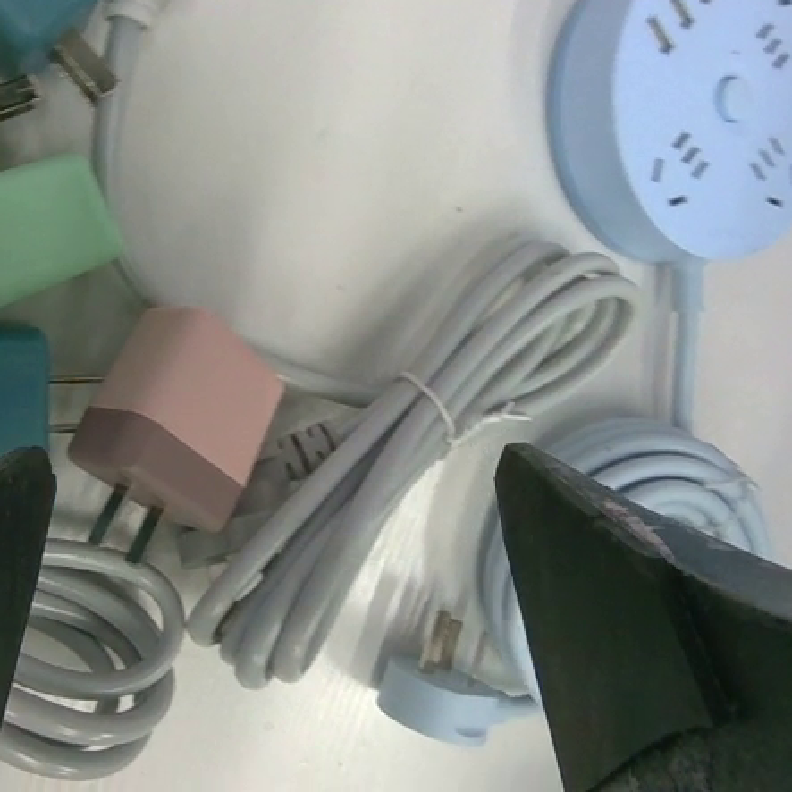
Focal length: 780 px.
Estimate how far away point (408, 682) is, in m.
0.242
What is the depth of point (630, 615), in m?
0.093
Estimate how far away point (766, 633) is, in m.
0.067
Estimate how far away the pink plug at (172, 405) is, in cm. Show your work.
Actual size: about 4.3 cm
Opposite edges: (109, 370), (257, 454)
Apparent size = sqrt((257 - 109)^2 + (454 - 370)^2) = 170 px
Depth = focal length * actual size / apparent size = 780 * 4.3 / 170 = 19.7 cm
